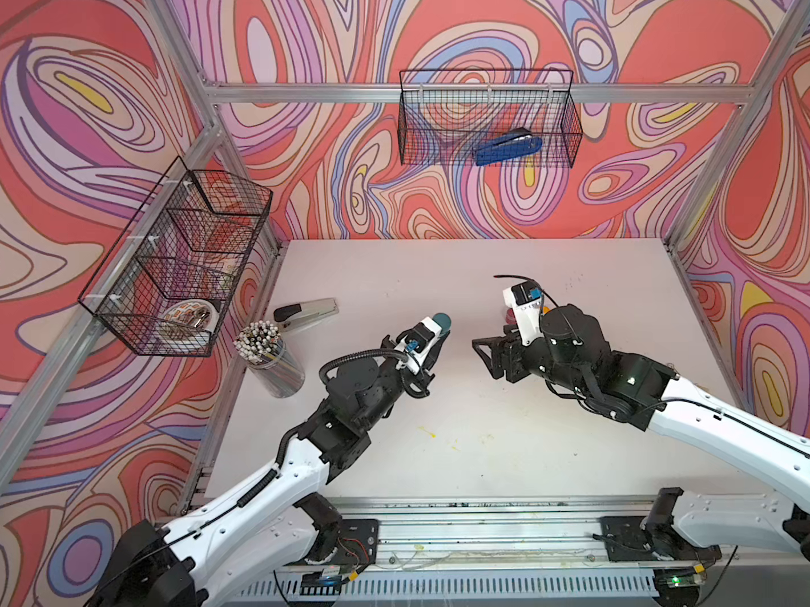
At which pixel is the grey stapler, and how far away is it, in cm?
(314, 311), 104.9 cm
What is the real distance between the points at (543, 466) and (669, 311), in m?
0.53
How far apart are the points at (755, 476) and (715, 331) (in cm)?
71.9
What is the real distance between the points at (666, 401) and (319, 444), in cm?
44.3
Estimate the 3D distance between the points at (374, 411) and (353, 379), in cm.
9.2
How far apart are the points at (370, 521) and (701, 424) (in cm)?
59.7
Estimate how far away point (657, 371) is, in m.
0.52
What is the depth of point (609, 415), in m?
0.50
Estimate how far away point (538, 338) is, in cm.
53.4
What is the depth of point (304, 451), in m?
0.55
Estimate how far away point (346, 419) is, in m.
0.59
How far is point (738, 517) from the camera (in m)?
0.54
